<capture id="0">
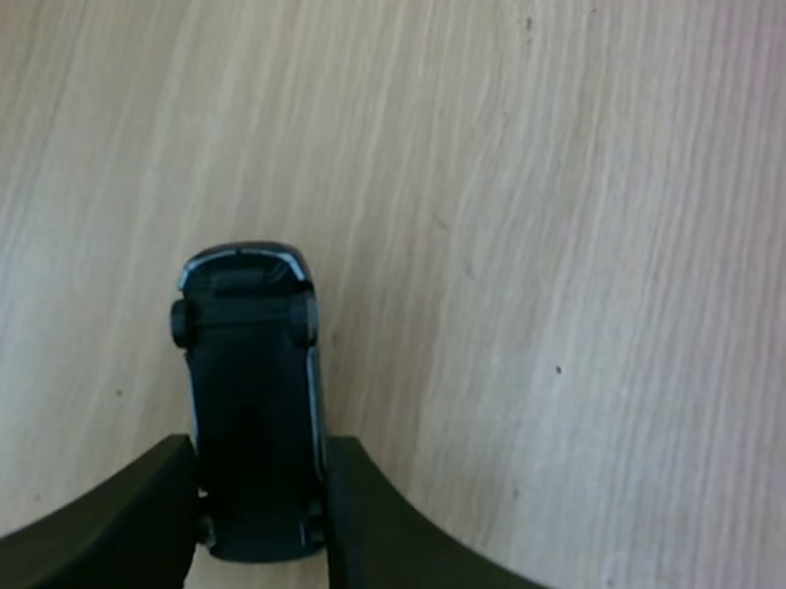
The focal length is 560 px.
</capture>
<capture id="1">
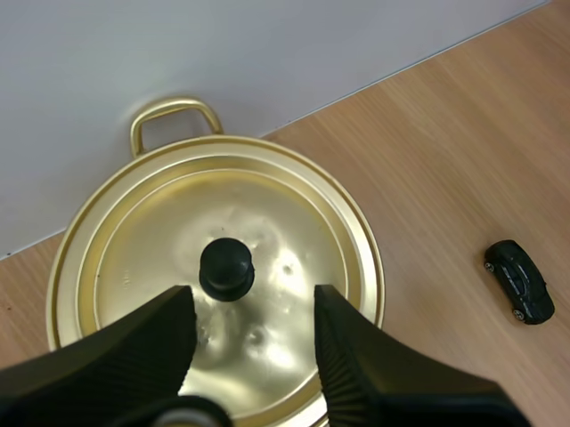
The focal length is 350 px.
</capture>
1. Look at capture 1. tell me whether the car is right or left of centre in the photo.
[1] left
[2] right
[2] right
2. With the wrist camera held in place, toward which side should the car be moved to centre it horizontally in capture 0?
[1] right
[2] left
[1] right
